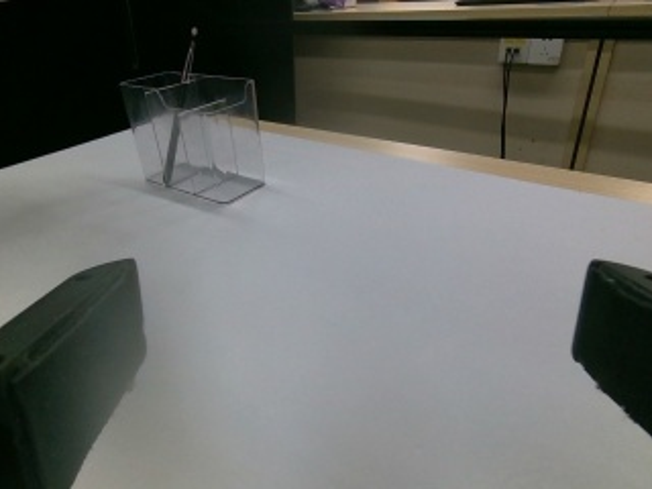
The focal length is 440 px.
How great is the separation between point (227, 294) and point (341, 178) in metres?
0.20

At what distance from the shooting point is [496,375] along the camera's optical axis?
220mm

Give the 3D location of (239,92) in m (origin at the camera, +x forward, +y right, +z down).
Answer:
(0.400, -0.079, -0.138)

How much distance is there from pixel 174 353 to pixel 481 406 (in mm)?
162

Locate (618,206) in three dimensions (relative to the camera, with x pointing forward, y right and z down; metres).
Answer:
(0.361, 0.236, -0.031)

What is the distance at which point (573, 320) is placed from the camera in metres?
0.25

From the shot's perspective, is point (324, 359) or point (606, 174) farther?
point (606, 174)

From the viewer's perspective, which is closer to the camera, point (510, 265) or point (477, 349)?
point (477, 349)

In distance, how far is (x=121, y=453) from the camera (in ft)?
0.63

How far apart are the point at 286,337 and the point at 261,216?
155mm

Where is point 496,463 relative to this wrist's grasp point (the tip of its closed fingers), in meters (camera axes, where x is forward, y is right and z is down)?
(0.068, 0.063, 0.083)

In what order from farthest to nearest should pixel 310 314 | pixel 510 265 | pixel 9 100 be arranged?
pixel 9 100, pixel 510 265, pixel 310 314

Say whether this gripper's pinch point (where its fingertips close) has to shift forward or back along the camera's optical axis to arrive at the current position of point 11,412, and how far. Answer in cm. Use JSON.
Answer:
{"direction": "back", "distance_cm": 5.9}

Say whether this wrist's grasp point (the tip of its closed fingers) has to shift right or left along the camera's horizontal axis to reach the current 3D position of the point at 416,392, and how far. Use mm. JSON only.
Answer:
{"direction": "right", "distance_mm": 37}

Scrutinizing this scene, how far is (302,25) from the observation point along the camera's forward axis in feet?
4.38

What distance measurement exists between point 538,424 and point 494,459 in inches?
1.15

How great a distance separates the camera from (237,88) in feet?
1.32

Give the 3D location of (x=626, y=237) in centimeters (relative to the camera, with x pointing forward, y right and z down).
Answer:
(32.2, 21.7, -0.5)

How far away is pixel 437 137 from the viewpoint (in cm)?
159.1

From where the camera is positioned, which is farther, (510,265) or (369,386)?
(510,265)

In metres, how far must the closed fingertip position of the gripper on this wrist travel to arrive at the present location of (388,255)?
0.21

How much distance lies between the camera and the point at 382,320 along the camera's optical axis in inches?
10.24

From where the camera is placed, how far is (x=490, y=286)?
282 millimetres

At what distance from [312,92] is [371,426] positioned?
5.683 feet

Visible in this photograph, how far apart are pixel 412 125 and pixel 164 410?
155.0 cm

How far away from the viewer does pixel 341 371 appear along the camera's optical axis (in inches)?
8.98

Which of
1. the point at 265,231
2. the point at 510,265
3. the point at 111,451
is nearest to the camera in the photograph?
the point at 111,451
